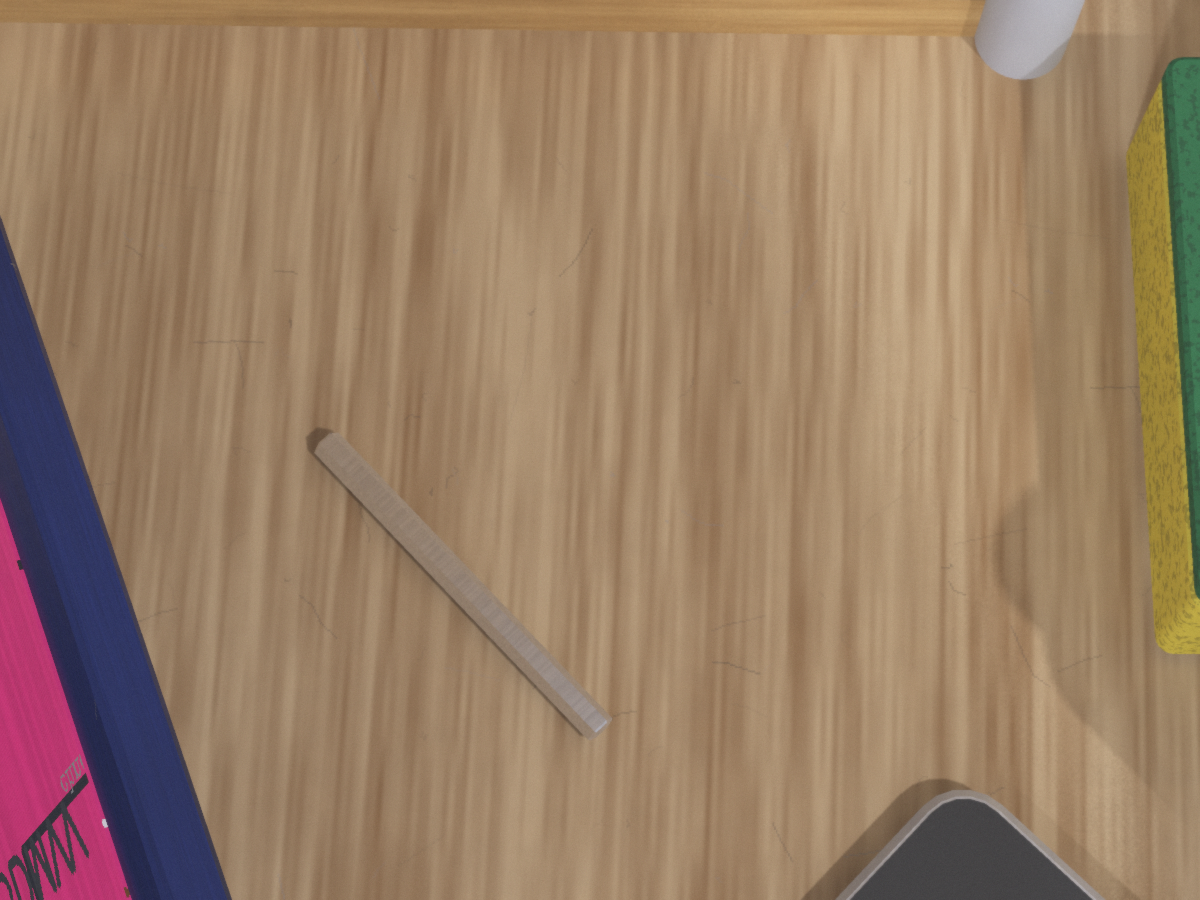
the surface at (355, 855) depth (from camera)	51.6 cm
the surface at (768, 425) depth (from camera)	54.4 cm
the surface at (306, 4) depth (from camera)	55.9 cm
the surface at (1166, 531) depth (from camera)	52.1 cm
